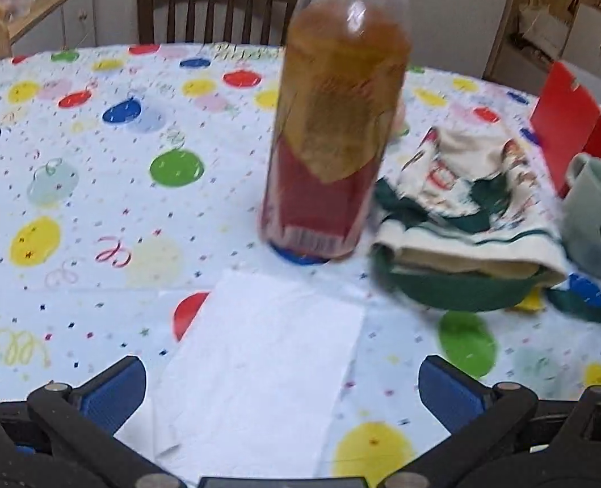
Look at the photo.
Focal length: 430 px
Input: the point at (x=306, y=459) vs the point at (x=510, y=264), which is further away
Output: the point at (x=510, y=264)
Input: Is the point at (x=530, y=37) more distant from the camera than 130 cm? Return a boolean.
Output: true
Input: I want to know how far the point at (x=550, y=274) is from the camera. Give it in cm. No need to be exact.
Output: around 24 cm
